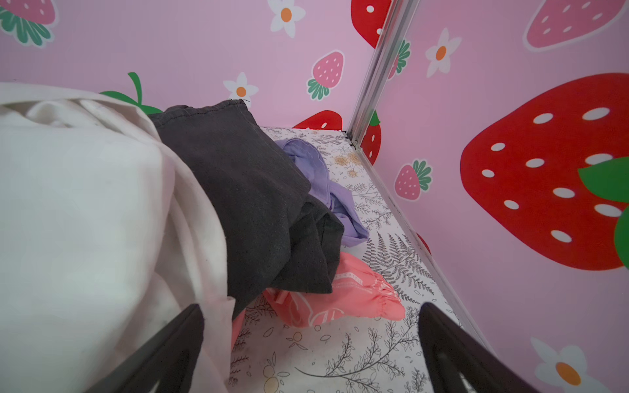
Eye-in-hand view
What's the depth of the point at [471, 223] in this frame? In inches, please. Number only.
12.4
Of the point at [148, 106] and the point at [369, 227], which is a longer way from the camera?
point at [148, 106]
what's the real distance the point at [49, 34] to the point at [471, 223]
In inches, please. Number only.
25.6
